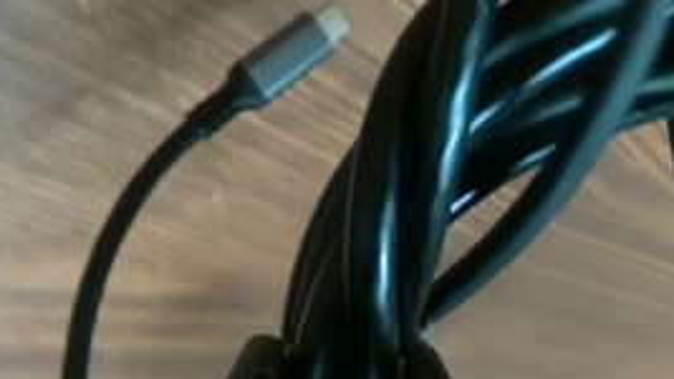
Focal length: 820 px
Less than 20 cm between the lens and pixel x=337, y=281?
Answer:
yes
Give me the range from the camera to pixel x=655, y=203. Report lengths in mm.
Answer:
approximately 378 mm
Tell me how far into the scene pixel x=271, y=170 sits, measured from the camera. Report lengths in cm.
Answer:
approximately 24.3 cm
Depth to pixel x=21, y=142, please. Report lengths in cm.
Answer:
approximately 19.6 cm
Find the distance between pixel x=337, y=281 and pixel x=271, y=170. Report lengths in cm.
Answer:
approximately 15.7 cm
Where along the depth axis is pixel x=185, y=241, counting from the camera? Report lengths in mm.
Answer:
approximately 244 mm
